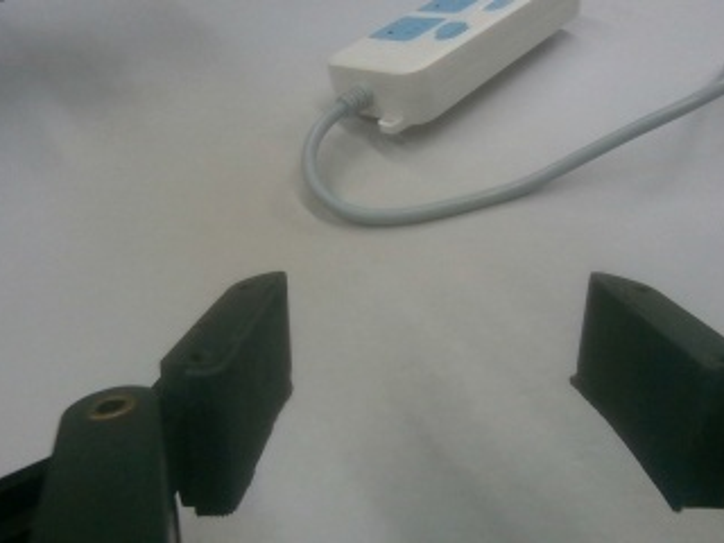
Operator: Is the strip at (458, 44) less than 300 millimeters out from the lens? Write 1 for yes and 0 for no.
Robot: 1
Operator: Depth estimate for the point at (469, 213), please.
Robot: Roughly 225 millimeters
Operator: Quick check: how far is the strip at (458, 44) from the point at (14, 154)?
Robot: Roughly 254 millimeters
Operator: the depth at the point at (709, 46)?
Robot: Roughly 298 millimeters
Operator: what depth is the point at (173, 55) at
Robot: Roughly 348 millimeters
